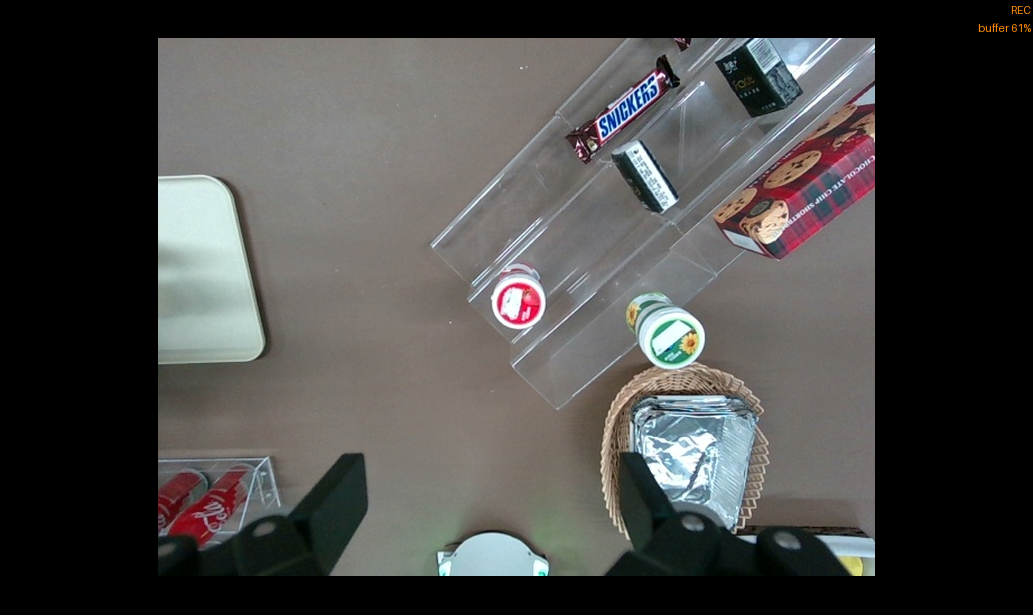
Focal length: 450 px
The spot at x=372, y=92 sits 52.7 cm from the camera.
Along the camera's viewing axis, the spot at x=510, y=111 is 53.5 cm out.
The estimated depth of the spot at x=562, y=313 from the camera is 58.0 cm.
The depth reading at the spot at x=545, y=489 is 68.0 cm.
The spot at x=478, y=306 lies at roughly 59.4 cm from the camera.
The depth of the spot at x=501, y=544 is 69.3 cm.
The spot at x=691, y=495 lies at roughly 61.9 cm from the camera.
